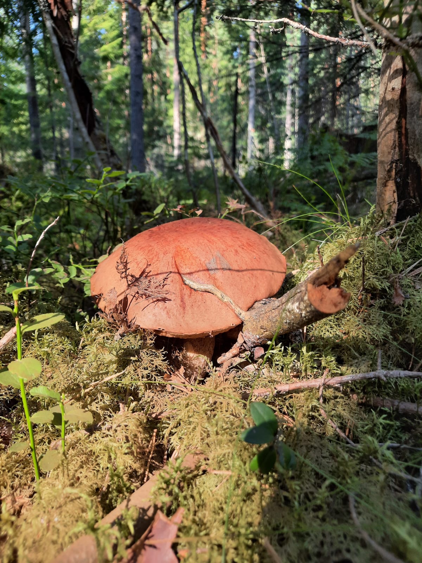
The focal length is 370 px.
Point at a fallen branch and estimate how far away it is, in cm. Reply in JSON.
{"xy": [302, 29], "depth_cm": 61.4}
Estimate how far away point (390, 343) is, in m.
0.677
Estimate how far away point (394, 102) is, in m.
0.703
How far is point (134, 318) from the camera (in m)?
0.646
